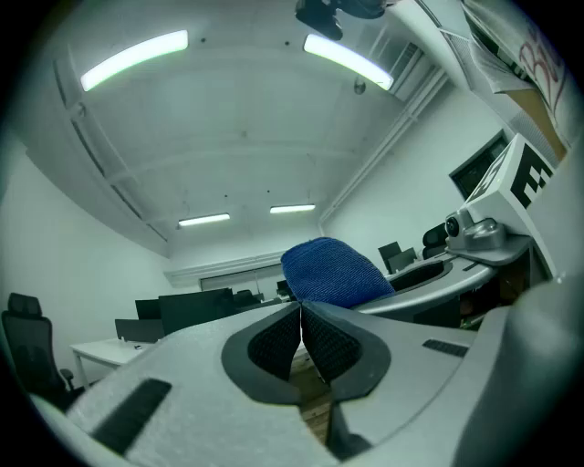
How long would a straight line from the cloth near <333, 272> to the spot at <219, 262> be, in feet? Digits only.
14.2
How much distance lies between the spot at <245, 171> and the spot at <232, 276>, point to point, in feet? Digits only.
10.5
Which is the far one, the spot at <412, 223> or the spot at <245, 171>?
spot at <245, 171>
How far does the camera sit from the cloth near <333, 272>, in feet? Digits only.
0.3
